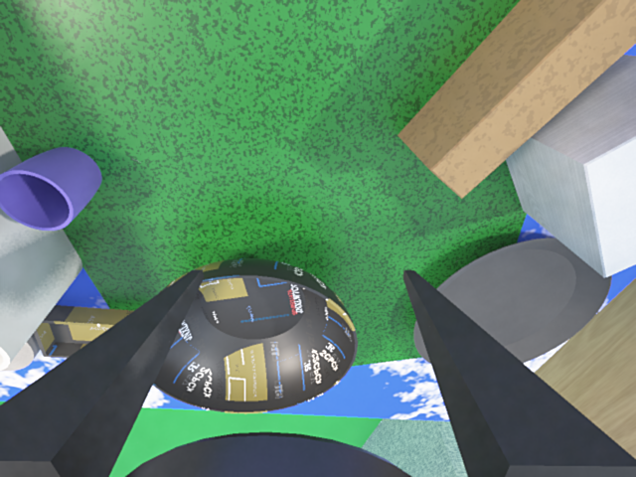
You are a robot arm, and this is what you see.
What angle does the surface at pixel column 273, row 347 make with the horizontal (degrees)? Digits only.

36

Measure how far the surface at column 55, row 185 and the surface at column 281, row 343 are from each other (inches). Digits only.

8.6

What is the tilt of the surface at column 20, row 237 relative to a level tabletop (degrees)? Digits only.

90

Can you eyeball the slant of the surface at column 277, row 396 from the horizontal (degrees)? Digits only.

77

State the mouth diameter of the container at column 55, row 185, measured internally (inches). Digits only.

1.3

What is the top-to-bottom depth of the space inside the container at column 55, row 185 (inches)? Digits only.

1.6

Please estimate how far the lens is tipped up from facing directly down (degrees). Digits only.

36

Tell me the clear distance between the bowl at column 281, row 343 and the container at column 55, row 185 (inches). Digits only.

2.6

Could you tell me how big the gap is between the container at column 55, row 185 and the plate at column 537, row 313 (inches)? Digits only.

10.6

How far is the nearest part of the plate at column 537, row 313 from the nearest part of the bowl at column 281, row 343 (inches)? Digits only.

3.0

